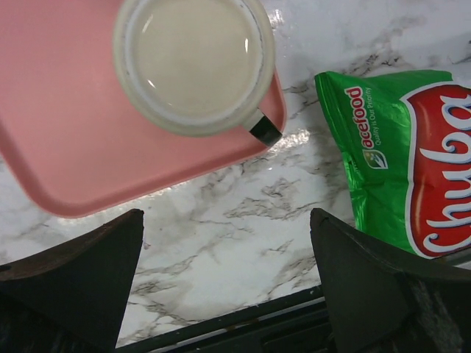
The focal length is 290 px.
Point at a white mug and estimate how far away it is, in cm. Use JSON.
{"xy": [193, 62], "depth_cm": 14.5}
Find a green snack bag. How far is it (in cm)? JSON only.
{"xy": [397, 169], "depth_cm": 19.3}
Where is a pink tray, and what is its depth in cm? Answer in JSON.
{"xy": [67, 132], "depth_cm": 22.8}
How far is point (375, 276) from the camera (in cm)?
7.8
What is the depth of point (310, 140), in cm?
25.5
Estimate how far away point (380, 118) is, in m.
0.184
